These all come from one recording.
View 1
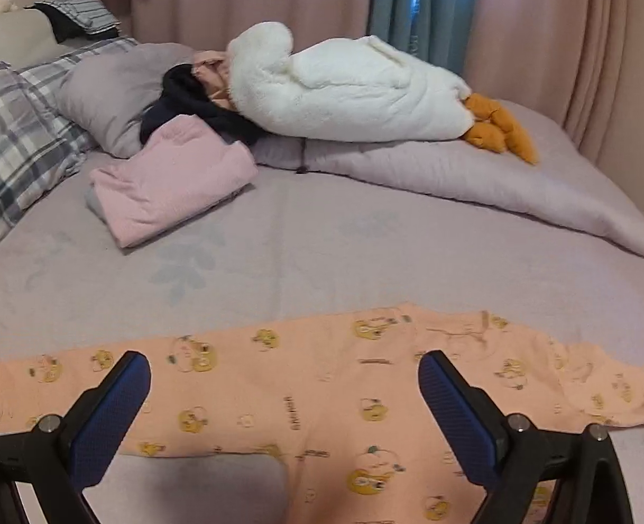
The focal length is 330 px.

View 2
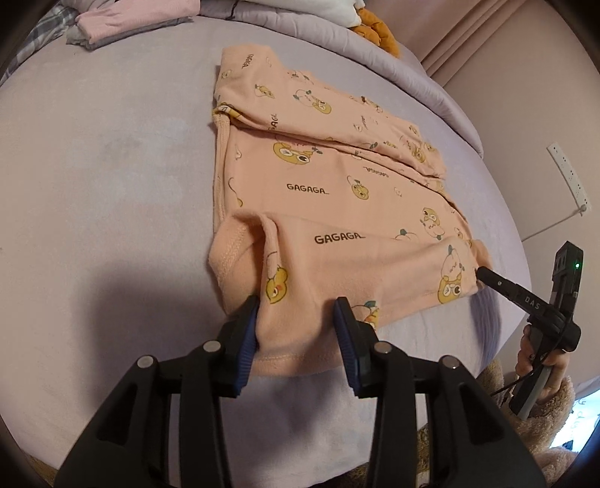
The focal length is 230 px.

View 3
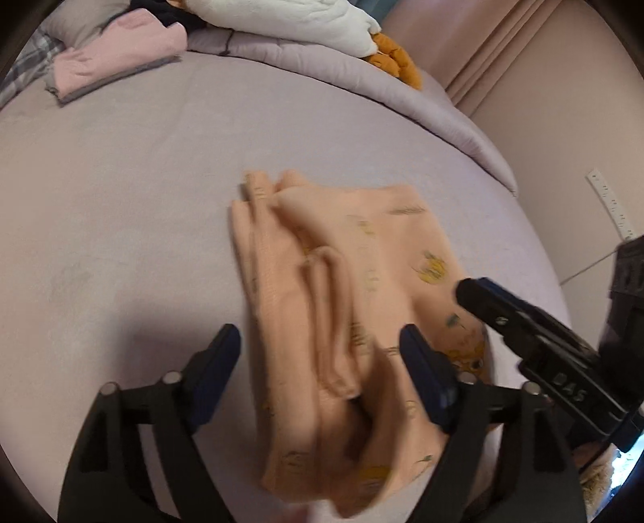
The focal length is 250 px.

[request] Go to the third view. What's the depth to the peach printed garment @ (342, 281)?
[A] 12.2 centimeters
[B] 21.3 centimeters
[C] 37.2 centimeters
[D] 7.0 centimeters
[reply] A
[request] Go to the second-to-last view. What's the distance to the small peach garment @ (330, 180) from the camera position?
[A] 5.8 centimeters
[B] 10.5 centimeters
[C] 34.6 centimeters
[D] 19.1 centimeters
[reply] D
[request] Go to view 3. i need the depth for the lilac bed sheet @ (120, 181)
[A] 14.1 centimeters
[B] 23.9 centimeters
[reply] A
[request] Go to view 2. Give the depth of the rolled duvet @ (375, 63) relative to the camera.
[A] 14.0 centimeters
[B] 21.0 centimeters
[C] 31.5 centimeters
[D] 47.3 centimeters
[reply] D
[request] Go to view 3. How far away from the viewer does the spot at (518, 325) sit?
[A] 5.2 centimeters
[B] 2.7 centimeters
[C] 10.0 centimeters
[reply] C
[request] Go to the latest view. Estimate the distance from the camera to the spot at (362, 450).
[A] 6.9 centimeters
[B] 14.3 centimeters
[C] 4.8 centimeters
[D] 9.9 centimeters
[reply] D
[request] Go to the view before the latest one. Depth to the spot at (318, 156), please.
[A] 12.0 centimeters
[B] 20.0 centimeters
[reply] B
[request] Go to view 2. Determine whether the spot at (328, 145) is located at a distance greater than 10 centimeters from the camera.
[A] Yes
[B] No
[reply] A
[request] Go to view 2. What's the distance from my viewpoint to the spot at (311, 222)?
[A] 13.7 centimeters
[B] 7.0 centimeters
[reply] A
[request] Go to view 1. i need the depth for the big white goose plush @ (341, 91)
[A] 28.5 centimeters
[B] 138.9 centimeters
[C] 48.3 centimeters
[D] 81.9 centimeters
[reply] C
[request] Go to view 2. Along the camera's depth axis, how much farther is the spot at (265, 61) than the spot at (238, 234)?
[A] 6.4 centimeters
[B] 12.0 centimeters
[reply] A
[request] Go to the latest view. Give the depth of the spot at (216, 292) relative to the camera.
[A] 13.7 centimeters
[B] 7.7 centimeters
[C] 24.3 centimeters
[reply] A
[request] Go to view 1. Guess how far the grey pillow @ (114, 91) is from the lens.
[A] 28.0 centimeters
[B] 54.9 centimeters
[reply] B
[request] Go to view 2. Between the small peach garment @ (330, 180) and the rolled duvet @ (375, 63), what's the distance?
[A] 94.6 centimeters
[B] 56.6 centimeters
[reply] B
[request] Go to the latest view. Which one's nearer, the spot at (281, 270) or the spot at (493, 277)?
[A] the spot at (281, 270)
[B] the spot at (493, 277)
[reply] A
